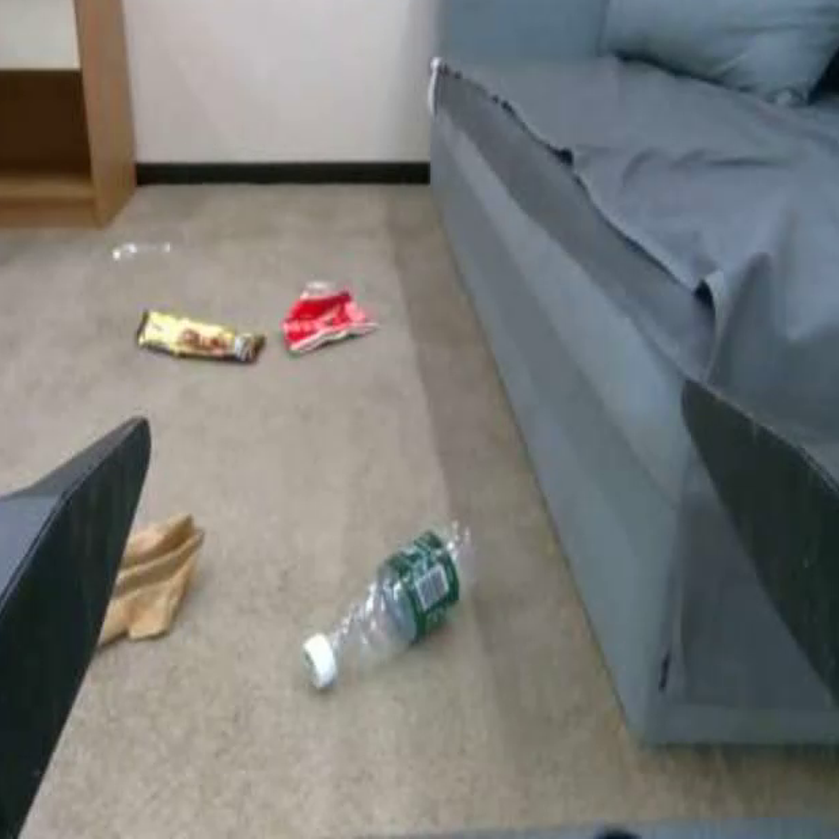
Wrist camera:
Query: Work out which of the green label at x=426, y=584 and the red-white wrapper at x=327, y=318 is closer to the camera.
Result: the green label
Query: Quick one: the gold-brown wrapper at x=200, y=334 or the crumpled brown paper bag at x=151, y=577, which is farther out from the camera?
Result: the gold-brown wrapper
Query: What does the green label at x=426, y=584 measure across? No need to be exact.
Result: 5cm
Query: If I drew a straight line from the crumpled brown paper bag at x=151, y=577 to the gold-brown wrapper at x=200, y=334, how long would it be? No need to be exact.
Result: 50cm
